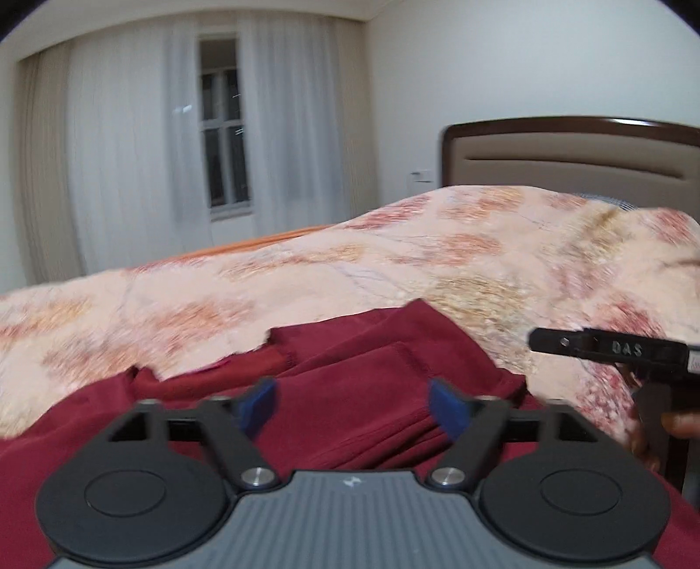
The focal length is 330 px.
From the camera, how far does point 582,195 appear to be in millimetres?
1153

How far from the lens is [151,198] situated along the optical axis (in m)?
2.050

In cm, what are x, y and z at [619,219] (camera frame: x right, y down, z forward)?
(67.1, -21.2, 59.2)

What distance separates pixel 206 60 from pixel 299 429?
10.961 ft

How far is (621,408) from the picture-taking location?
0.190m

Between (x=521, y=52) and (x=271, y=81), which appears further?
(x=271, y=81)

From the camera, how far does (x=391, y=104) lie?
2.455 metres

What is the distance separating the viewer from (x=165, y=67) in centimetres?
172.9

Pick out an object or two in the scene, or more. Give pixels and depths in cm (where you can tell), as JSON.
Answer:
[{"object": "dark window", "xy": [223, 127]}, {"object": "floral bedspread", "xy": [394, 263], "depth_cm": 53.3}, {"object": "dark red garment", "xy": [351, 384], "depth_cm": 23.4}]

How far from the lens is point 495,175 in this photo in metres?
1.637

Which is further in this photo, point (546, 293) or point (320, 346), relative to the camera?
point (546, 293)

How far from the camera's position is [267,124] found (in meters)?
2.341

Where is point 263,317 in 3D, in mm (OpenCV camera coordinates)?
(-111, 18, 392)

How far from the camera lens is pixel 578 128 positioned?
3.669ft

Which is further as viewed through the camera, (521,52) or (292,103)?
(292,103)

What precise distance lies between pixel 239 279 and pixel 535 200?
79.9cm

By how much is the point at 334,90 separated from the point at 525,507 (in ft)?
10.418

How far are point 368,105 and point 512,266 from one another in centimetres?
285.2
